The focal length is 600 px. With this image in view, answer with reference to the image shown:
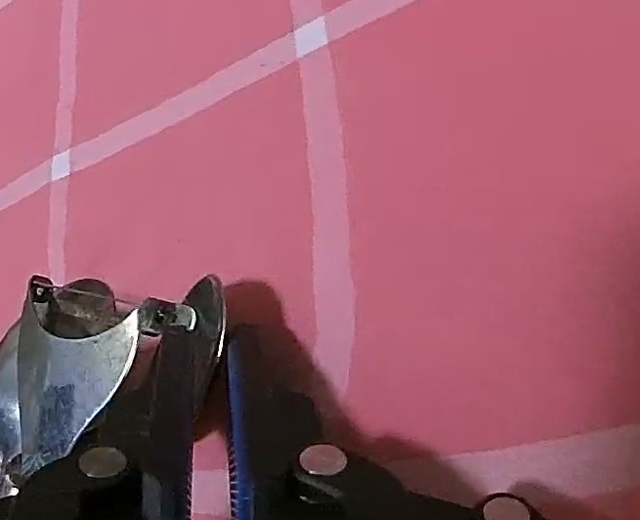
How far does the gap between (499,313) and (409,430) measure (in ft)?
0.08

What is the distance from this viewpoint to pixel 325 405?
106 millimetres

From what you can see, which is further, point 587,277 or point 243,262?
point 243,262

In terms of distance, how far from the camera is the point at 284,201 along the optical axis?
130mm

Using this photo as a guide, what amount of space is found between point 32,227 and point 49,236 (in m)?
0.01

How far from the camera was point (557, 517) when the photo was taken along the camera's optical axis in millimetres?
80

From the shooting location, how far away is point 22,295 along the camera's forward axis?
0.589ft

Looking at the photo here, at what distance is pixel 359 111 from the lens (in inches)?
4.95

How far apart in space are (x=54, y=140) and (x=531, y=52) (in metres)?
0.16

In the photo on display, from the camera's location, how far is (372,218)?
0.12 metres

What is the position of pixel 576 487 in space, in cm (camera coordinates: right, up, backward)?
(4.0, -3.4, -8.0)

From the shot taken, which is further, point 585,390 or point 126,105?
point 126,105

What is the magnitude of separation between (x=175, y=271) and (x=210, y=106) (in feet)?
0.15

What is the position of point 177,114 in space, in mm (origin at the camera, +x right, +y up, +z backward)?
(-39, 40, -160)

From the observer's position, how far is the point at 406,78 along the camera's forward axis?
0.12m

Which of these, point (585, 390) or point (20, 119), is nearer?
point (585, 390)

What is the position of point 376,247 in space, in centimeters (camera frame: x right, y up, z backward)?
(1.1, 0.2, -11.3)

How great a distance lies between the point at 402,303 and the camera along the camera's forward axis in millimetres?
106

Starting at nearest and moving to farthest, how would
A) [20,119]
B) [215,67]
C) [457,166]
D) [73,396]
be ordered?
[457,166] < [73,396] < [215,67] < [20,119]

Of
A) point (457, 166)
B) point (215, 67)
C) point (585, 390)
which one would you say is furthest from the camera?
point (215, 67)

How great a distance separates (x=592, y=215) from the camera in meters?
0.09

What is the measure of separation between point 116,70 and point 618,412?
0.17m

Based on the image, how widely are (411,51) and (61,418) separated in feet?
0.38
